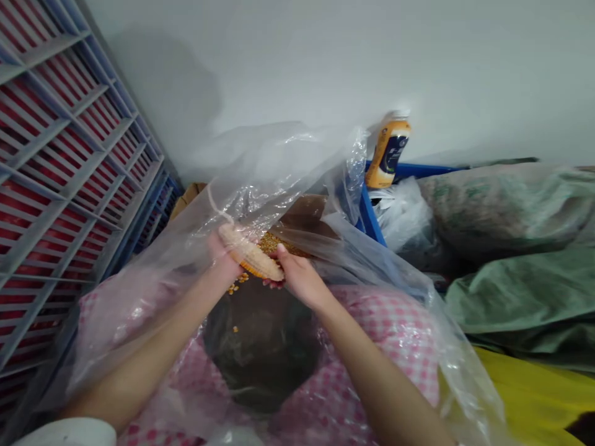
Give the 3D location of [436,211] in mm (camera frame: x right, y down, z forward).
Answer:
(337, -37, 540)

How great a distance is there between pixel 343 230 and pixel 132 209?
1.392 feet

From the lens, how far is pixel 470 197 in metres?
0.481

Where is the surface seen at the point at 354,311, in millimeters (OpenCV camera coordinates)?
(88, 188, 328)

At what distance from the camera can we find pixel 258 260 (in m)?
0.269

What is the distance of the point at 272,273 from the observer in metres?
0.268

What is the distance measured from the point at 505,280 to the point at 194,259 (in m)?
0.491

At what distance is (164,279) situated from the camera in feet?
0.784

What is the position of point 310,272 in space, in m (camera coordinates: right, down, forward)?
(0.015, 0.087, 0.262)

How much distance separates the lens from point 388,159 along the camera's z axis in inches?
19.30

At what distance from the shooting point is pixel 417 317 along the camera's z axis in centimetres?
28.3

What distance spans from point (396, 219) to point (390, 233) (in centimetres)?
4.9

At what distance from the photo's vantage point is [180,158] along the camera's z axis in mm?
536

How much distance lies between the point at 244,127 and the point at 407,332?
1.951ft

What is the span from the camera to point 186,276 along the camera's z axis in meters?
0.250

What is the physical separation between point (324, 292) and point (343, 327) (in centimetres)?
5.3

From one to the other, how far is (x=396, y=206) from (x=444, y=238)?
16.8cm

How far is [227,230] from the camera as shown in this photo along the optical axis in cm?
27.8
